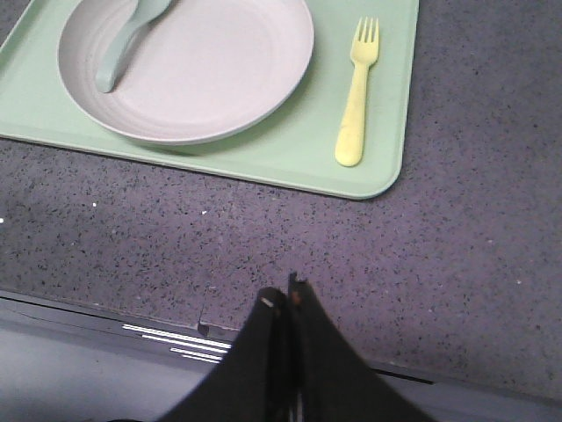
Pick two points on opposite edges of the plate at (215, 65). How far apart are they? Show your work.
Actual span ≈ 20.8 cm
Opposite edges: (59, 72), (304, 72)
Span in the image = 304 - 59 = 245 px
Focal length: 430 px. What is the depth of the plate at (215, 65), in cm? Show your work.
Distance = focal length · actual span / span in the image = 430 · 20.8 / 245 = 36.5 cm
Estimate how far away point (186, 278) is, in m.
0.320
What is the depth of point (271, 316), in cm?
9.4
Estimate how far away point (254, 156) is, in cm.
36.1
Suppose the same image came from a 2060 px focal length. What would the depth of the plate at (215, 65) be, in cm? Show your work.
Distance = focal length · actual span / span in the image = 2060 · 20.8 / 245 = 174.9 cm
